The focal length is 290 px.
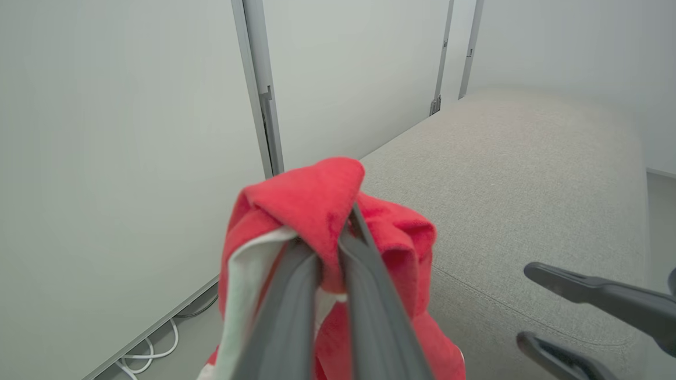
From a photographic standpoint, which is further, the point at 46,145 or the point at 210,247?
the point at 210,247

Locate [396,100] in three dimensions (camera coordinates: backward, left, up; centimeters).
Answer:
(-117.5, -24.4, 37.2)

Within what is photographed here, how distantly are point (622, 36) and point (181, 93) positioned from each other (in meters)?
1.358

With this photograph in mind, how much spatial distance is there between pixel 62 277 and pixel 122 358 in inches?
11.69

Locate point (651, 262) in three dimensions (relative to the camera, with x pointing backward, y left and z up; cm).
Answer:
(-41.3, -48.1, -11.2)

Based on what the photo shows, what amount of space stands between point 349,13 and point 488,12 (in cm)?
77.9

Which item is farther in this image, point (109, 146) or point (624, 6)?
point (624, 6)

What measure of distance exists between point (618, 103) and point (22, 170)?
5.285ft

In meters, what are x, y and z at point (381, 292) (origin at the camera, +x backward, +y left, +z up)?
(-0.066, -0.010, -0.024)

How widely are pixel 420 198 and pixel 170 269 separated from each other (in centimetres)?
55.4

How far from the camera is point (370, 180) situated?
1.887 feet

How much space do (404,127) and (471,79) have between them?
43.2cm

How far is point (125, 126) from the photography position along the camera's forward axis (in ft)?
1.534

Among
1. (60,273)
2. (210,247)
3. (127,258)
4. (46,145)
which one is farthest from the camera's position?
(210,247)

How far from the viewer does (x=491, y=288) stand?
0.376 meters

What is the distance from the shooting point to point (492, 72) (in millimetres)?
1282

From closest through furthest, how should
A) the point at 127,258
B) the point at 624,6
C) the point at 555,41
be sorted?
the point at 127,258 → the point at 624,6 → the point at 555,41

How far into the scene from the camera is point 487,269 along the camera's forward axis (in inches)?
15.39

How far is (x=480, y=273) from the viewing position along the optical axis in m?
0.391

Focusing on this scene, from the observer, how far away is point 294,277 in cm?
6.9

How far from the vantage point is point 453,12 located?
1252 mm

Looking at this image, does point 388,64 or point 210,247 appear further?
point 388,64

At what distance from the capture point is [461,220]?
0.455 m
